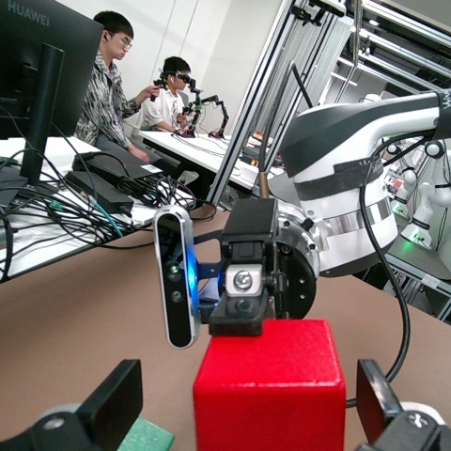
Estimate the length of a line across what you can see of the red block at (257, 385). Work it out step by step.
Real span ≈ 5.5 cm
Endpoints: (194, 385), (345, 385)
Span in pixels = 345 - 194 = 151 px
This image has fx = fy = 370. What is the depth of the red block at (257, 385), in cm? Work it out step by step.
Distance = focal length * real span / span in pixels = 370 * 5.5 / 151 = 13.5 cm
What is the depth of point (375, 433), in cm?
12.2
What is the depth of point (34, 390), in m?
0.42
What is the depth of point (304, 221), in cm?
38.0
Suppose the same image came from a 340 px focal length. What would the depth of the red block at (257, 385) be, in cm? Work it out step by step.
Distance = focal length * real span / span in pixels = 340 * 5.5 / 151 = 12.4 cm
